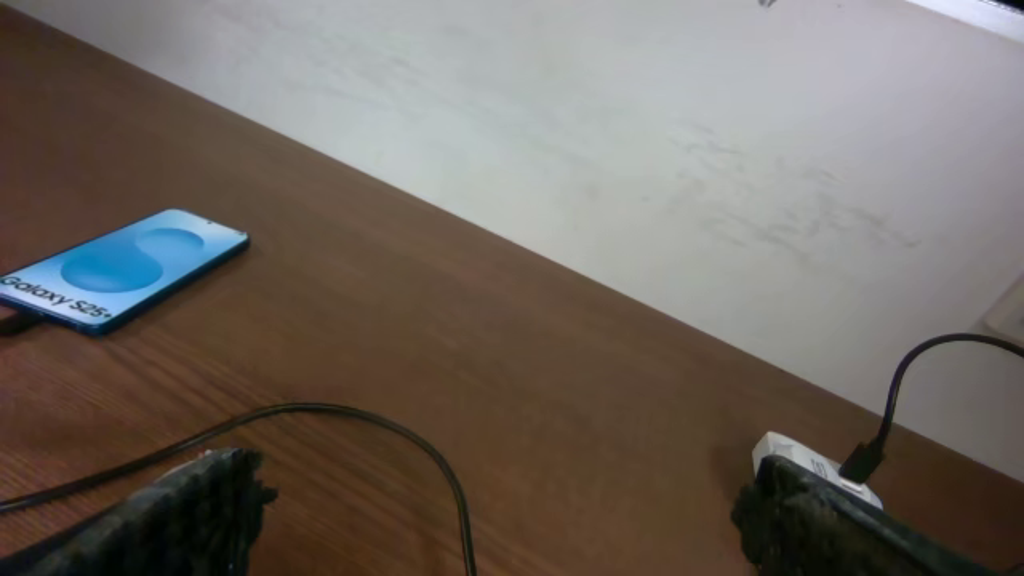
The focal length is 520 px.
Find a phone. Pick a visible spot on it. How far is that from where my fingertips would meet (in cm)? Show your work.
Where the fingertips would meet: at (506, 476), depth ≈ 9.5 cm
Phone: at (98, 282), depth ≈ 34.5 cm
Forward = object depth - fingertip depth = 34.5 - 9.5 = 25.0 cm
Right of the fingertips ≈ -27.4 cm
Down from the fingertips ≈ -3.7 cm
Distance = sqrt(forward^2 + right^2 + down^2) = sqrt(25.0^2 + (-27.4)^2 + (-3.7)^2) = 37.3 cm
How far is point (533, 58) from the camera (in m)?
0.571
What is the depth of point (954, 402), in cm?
56.7
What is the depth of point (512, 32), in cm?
56.9
